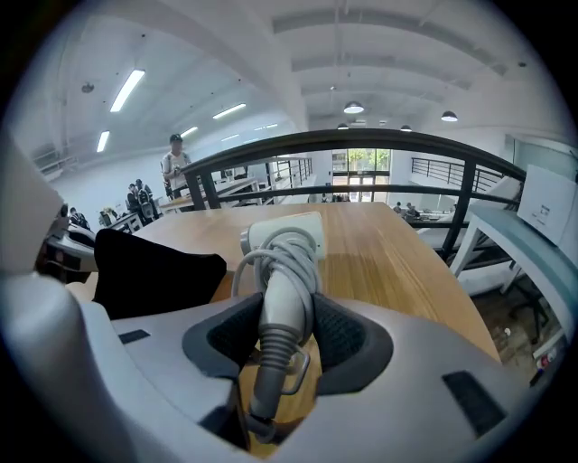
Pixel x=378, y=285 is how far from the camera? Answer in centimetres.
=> 16.4cm.
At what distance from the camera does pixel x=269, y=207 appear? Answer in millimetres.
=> 517mm.
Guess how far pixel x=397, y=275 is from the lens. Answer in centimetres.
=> 16.9cm.
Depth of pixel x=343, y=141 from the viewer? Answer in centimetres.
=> 45.2cm.
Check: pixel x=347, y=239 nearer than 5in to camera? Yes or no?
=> No.
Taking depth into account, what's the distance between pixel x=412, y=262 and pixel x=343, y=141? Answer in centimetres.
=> 47.5cm.
